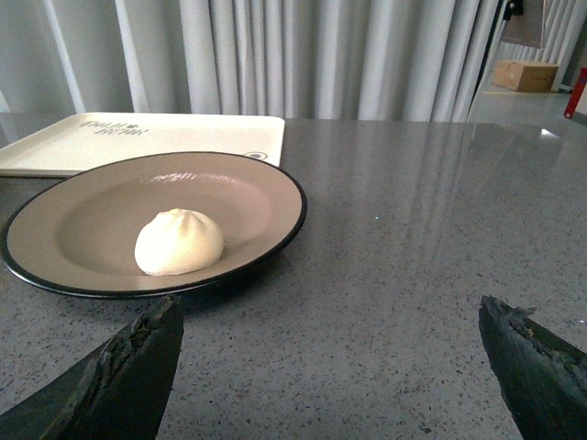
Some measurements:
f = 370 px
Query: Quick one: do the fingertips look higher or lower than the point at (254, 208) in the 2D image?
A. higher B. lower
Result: B
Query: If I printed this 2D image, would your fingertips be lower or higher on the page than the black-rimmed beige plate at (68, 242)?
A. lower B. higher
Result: A
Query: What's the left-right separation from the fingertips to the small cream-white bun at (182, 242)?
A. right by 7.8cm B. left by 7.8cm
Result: B
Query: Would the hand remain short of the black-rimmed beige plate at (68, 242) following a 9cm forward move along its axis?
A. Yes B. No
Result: A
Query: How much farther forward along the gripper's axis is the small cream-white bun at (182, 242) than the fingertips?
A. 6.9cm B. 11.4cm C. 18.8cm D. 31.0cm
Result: B
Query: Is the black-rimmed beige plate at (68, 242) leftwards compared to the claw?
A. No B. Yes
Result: B
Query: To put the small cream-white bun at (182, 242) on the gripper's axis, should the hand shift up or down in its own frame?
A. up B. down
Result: B
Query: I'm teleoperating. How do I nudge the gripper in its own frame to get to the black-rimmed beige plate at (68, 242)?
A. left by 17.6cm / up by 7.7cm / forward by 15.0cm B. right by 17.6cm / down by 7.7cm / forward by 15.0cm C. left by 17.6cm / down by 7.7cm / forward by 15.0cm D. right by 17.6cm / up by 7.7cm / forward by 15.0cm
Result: C
